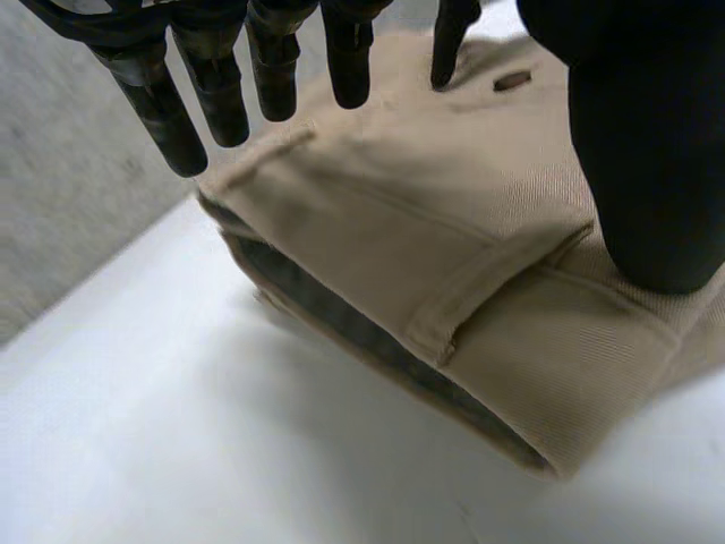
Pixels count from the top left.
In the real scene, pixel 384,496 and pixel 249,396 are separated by 9 cm, point to point.
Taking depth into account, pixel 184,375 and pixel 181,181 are 45 cm apart.
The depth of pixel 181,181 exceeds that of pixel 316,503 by 45 cm.
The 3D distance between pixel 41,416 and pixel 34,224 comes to 32 cm.
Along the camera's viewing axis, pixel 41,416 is 28 cm out.
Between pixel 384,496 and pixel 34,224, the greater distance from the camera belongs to pixel 34,224.
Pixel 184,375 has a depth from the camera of 25 cm.
